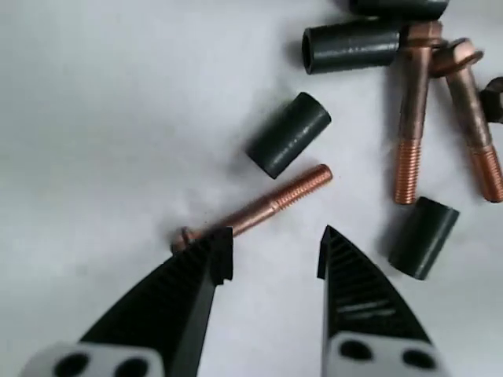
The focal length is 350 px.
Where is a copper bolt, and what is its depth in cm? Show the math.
Pixel: (423, 38)
Opposite edges: (395, 200), (428, 22)
Span in pixels = √((428 − 395)² + (200 − 22)²) = 181 px
Physical span ≈ 7.5 cm
Depth = focal length × physical span / span in pixels = 350 × 7.5 / 181 = 14.5 cm
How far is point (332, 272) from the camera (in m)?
0.104
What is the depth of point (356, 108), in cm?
16.1
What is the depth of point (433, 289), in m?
0.178
